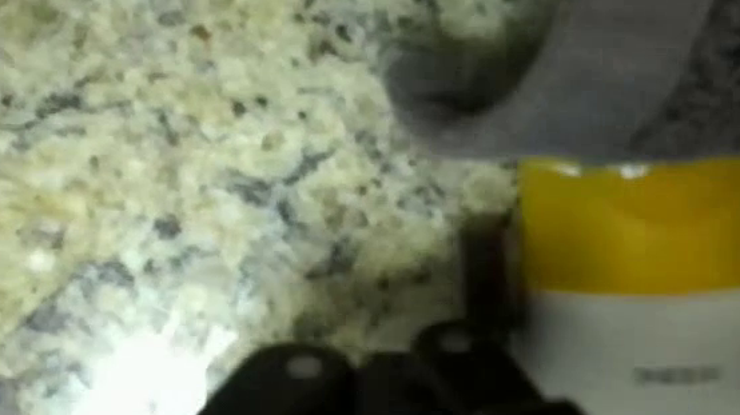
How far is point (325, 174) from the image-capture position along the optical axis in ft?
0.54

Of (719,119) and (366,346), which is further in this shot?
(366,346)

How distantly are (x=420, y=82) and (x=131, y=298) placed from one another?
0.06 meters

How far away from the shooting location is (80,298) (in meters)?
0.16

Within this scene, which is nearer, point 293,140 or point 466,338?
point 466,338

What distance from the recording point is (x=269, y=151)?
0.17 meters

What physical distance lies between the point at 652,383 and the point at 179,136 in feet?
0.28

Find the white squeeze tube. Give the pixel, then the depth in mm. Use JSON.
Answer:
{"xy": [668, 380], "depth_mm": 137}

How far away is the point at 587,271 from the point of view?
14.0 centimetres

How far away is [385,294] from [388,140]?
2.6 centimetres

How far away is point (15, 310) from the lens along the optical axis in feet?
0.53

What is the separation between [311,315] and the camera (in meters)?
0.17

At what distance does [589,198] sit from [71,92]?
0.278 ft

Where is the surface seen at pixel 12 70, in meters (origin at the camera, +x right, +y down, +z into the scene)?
(-0.056, -0.022, 0.163)

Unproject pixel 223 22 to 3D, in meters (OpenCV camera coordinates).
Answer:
(-0.024, -0.031, 0.165)

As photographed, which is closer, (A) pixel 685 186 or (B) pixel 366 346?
(A) pixel 685 186

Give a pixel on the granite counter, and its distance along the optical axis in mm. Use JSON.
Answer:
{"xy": [180, 154], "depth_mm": 164}

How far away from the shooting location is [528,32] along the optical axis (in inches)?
6.61

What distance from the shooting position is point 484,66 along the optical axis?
16.7 cm
